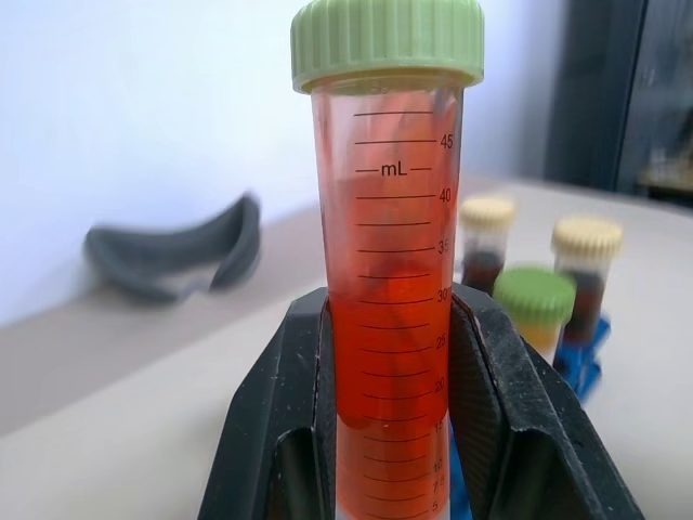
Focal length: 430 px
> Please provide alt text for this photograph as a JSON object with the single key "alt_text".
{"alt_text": "A robotic gripper and a graduated tube of red liquid with a green cap, with other capped containers blurred on a pale surface behind."}
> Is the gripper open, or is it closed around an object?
The gripper is closed around a transparent tube.
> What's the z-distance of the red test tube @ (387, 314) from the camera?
roughly 7.7 cm
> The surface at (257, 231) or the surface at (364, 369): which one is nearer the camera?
the surface at (364, 369)
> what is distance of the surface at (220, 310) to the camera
roughly 42.7 cm
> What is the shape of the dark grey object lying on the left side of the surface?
Curved, like a shallow arc
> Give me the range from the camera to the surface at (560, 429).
roughly 5.7 cm
